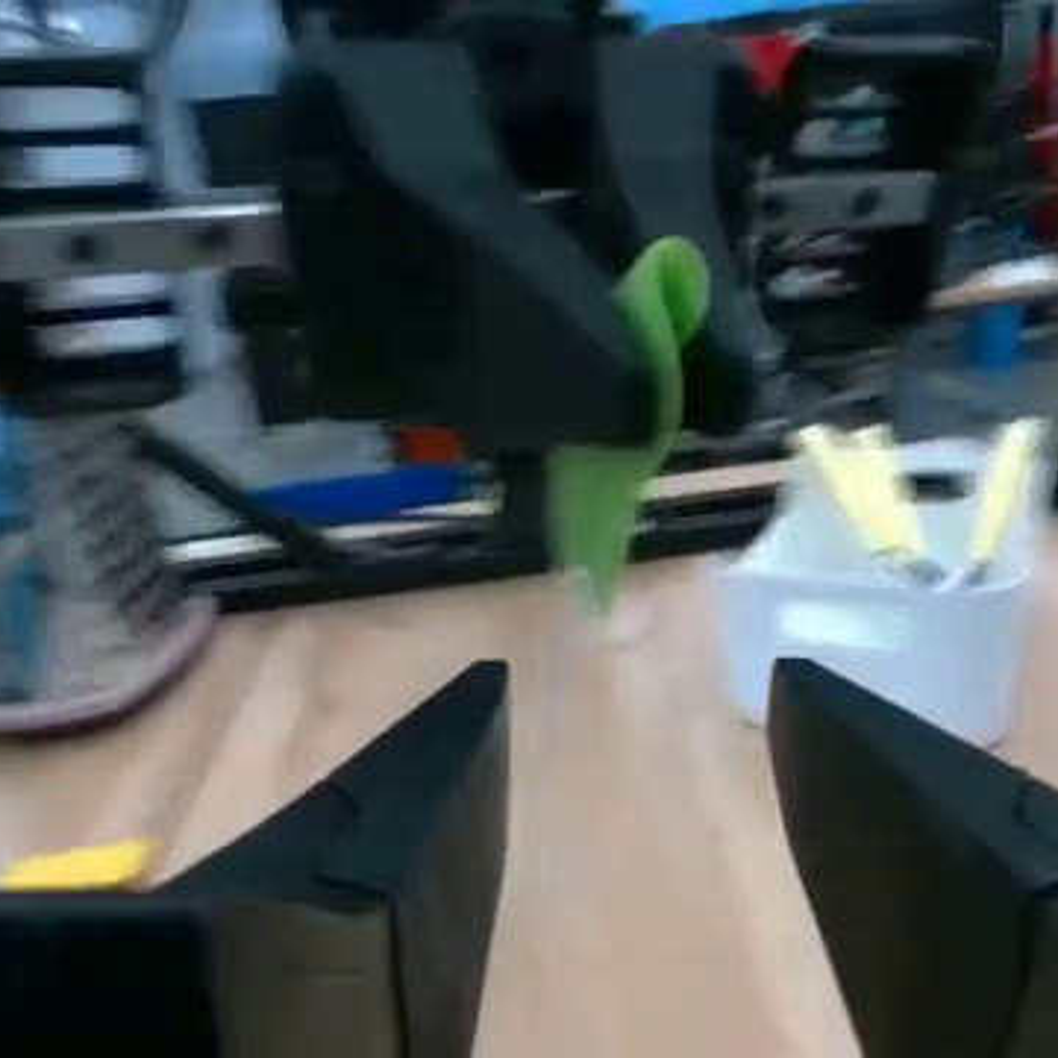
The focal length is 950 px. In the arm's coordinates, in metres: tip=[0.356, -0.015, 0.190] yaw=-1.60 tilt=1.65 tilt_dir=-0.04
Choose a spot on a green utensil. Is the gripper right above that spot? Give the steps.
Green utensil: pixel (601, 509)
Where the gripper would land: (638, 695)
Offset right in the image ≈ -0.002 m
Offset up in the image ≈ 0.019 m
Image right, in the arm's axes = (cos(yaw), sin(yaw)) = (cos(-1.60), sin(-1.60)) = (-0.029, -1.000)
Image up, in the arm's axes = (-sin(yaw), cos(yaw)) = (1.000, -0.029)
Move = offset right × image right + offset up × image up = -0.002 × (-0.029, -1.000) + 0.019 × (1.000, -0.029) = (0.019, 0.001) m
Target = tip + move = (0.356, -0.015) + (0.019, 0.001) = (0.375, -0.014) m
Distance to move = √(0.019² + 0.001²) = 0.019 m
Lined up (within 0.02 m)? 0.019 < 0.02, so yes
